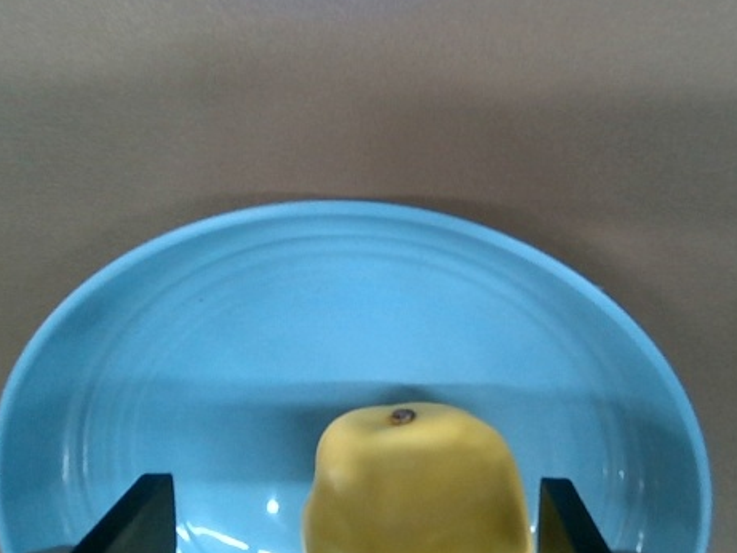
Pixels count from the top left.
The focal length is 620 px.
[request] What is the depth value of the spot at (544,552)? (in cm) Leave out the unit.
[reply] 13.8
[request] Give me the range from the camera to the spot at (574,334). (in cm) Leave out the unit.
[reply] 16.0
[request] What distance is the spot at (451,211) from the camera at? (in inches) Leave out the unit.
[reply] 6.3
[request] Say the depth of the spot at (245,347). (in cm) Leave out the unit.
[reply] 17.5
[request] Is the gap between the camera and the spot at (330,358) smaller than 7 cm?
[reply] no
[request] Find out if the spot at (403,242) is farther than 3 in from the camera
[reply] yes
